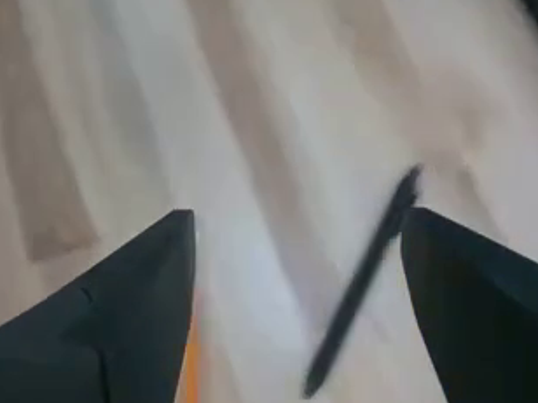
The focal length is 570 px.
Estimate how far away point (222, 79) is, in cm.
35.9
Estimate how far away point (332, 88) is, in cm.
36.3
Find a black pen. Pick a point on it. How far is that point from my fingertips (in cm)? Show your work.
Where the fingertips would meet: at (300, 227), depth ≈ 10.9 cm
Black pen: at (364, 276), depth ≈ 31.8 cm
Ahead = object depth - fingertip depth = 31.8 - 10.9 = 20.9 cm
Right of the fingertips ≈ 5.6 cm
Down from the fingertips ≈ 6.3 cm
Distance = √(ahead² + right² + down²) = √(20.9² + 5.6² + 6.3²) = 22.5 cm
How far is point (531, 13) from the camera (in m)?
0.394
